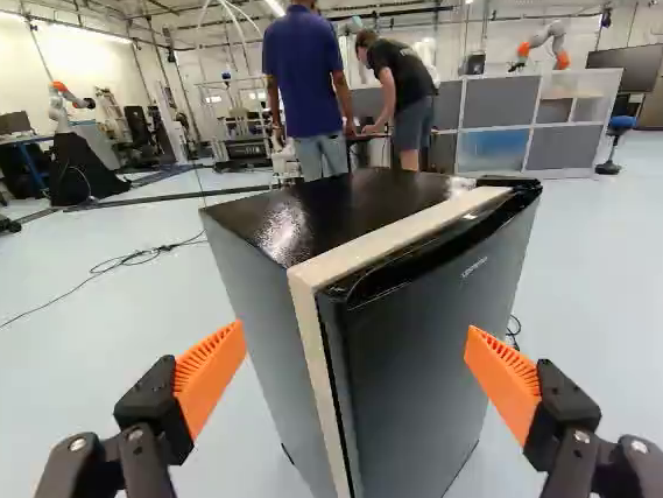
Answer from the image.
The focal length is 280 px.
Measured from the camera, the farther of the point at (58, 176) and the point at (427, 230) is the point at (58, 176).
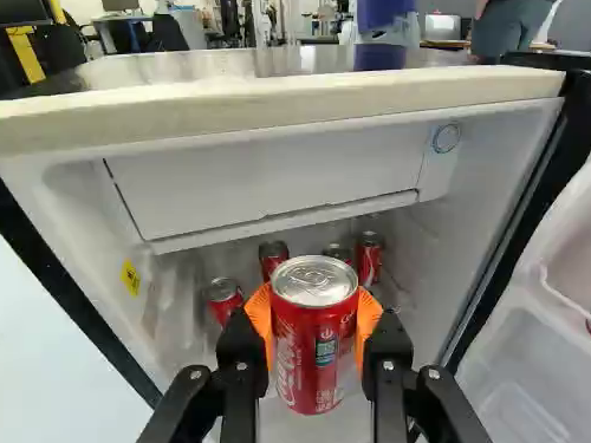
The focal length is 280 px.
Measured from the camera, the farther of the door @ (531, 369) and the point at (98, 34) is the point at (98, 34).
